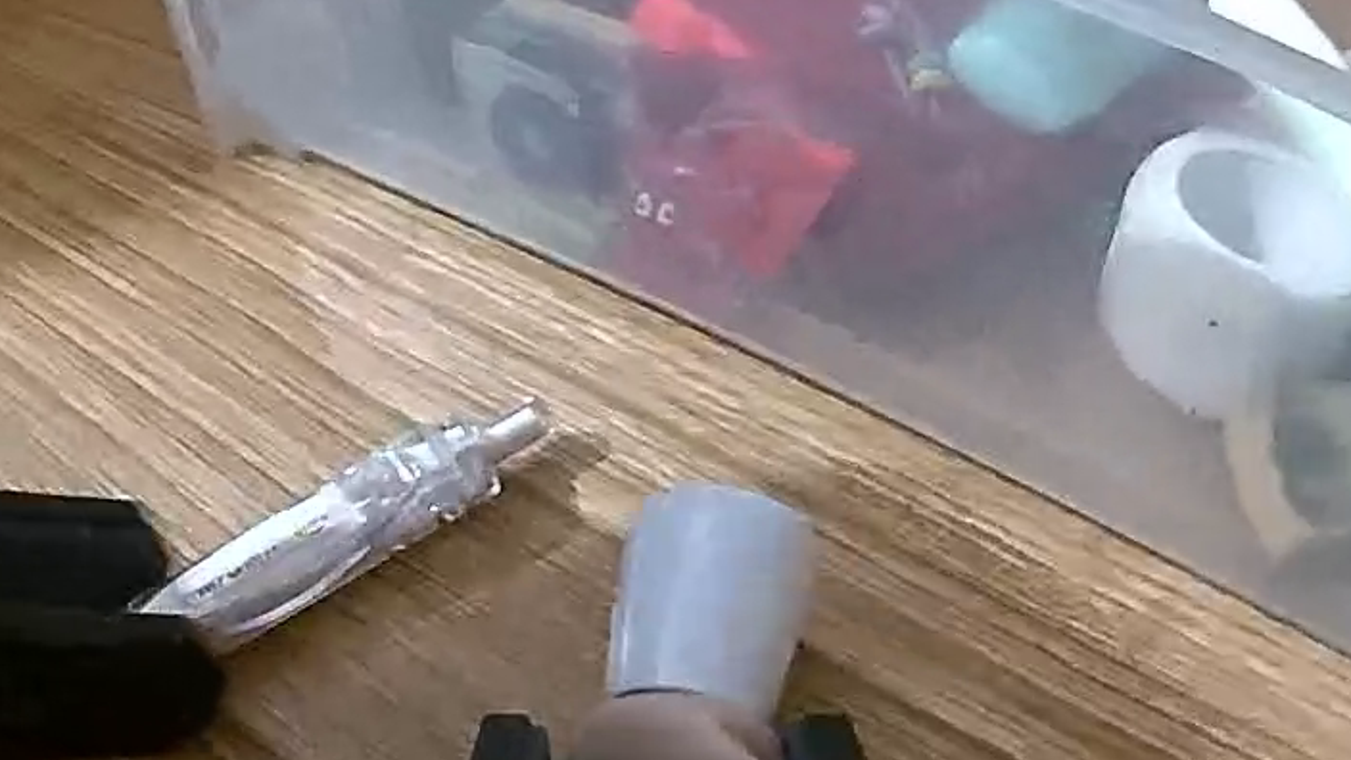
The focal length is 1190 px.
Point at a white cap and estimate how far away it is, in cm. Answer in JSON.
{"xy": [711, 607], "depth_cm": 12.2}
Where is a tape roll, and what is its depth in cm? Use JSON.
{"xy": [1244, 267], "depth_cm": 10.6}
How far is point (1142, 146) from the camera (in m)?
0.103
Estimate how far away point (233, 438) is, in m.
0.163
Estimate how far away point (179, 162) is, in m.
0.207
